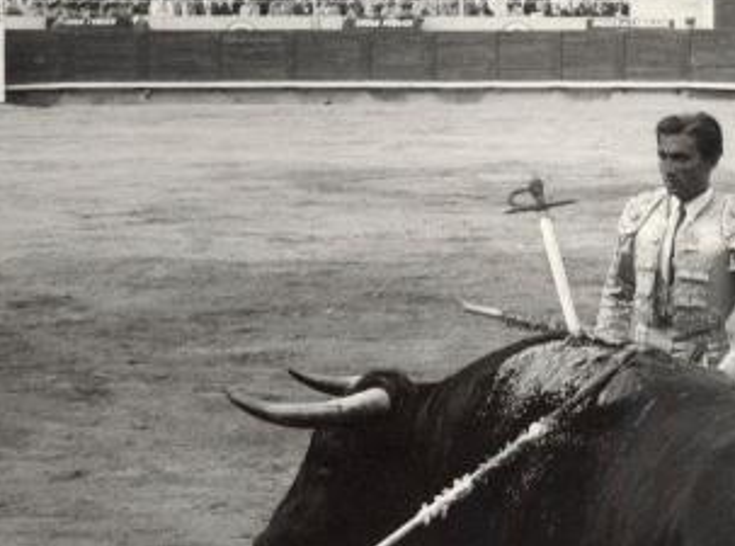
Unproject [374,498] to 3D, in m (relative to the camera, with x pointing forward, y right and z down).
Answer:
(3.72, 0.01, 0.43)

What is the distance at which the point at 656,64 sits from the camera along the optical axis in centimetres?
2417

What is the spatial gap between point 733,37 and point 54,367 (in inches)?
682

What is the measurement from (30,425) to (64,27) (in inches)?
667

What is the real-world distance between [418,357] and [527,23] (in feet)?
55.4

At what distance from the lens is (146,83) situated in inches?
937

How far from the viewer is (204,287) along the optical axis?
9.95m

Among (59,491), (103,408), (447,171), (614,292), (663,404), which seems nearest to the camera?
(663,404)

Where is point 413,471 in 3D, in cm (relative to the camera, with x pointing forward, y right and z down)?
(368, 9, 38)

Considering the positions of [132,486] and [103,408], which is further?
[103,408]

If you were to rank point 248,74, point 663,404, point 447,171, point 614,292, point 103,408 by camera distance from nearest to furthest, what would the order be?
1. point 663,404
2. point 614,292
3. point 103,408
4. point 447,171
5. point 248,74

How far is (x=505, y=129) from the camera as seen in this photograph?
19.7m

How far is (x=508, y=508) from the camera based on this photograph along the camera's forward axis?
11.2 feet

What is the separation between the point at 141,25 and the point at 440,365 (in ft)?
54.3

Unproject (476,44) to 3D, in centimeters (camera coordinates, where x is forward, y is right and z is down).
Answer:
(2412, 134, -281)

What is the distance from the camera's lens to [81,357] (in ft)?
26.9

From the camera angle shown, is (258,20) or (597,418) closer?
(597,418)

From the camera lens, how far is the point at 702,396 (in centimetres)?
318

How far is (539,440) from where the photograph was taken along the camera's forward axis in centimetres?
333

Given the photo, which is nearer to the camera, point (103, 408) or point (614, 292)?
point (614, 292)

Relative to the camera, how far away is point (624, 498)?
3091 mm

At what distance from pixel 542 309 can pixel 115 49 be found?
49.7ft

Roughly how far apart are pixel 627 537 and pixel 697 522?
223mm
